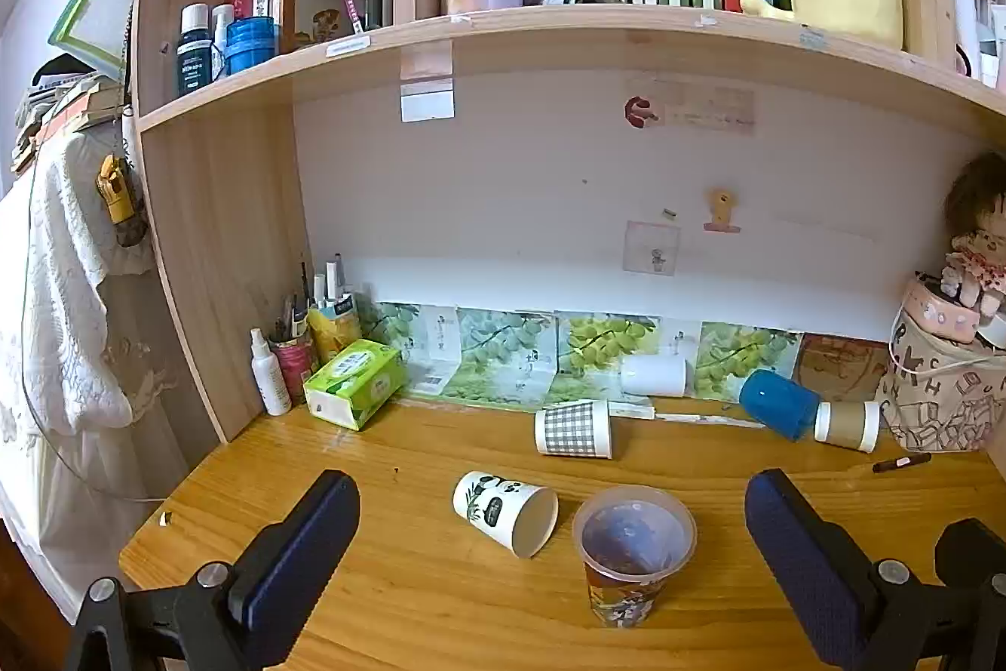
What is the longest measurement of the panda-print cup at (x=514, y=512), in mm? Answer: ~101 millimetres
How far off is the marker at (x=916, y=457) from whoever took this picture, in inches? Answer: ~18.4 inches
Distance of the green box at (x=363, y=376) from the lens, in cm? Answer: ~58.6 centimetres
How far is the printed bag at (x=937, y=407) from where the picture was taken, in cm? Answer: ~45.3 centimetres
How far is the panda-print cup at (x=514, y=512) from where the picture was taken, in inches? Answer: ~15.1 inches
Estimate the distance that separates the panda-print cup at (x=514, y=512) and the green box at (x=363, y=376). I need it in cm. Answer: ~31.4 centimetres
